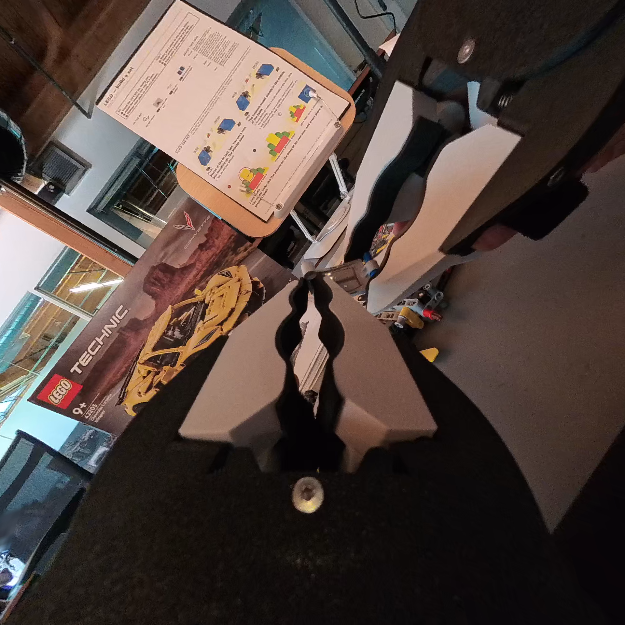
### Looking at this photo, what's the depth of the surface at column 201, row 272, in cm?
44.8

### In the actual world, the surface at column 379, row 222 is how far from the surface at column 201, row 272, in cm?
37.7

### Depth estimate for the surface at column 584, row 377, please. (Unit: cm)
12.2

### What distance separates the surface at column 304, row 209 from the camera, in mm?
2157

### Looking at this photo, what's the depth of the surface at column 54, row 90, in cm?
281.2

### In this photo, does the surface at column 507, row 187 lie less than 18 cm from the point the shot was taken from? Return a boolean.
True

